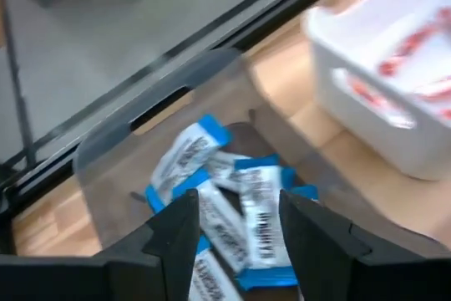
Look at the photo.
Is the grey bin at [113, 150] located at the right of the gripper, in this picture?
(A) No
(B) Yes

A

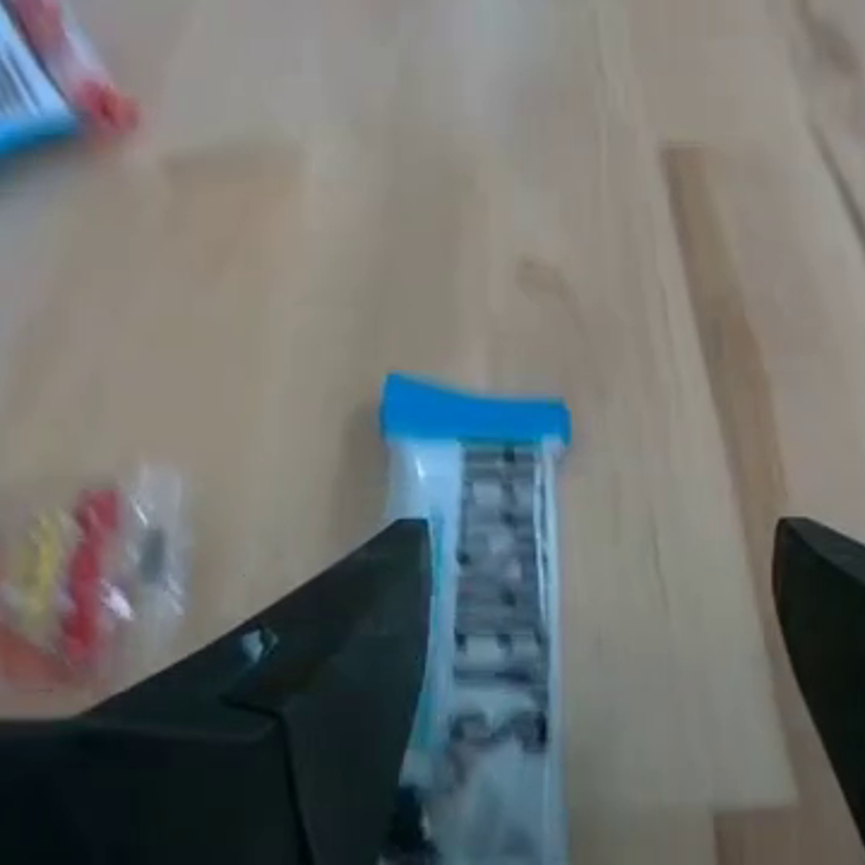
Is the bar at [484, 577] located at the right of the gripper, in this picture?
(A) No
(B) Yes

A

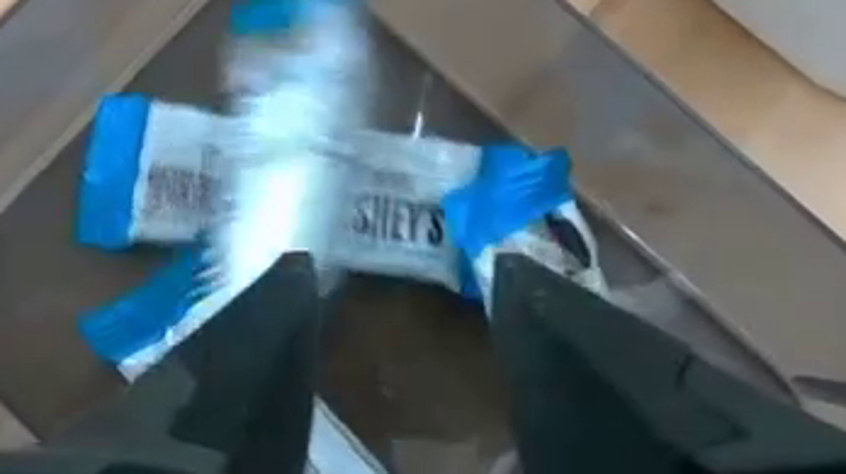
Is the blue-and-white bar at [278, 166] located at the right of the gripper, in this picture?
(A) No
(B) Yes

A

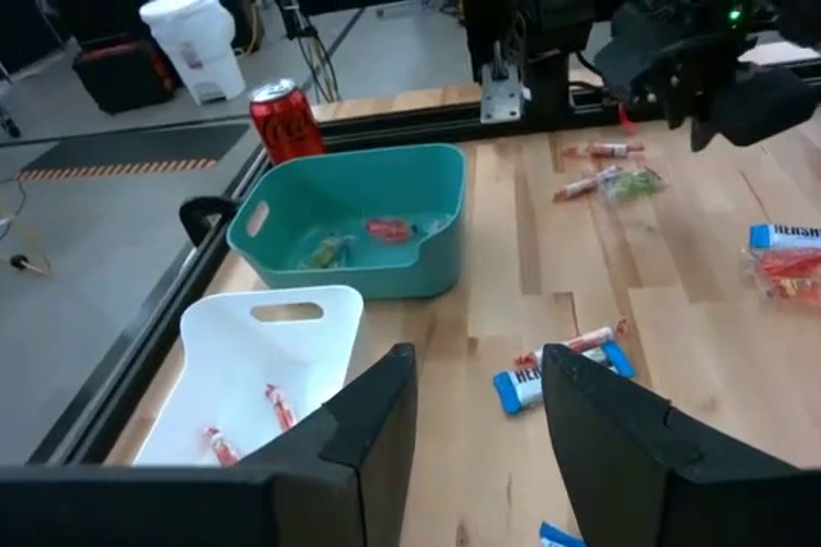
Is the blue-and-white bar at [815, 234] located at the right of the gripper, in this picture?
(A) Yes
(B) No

A

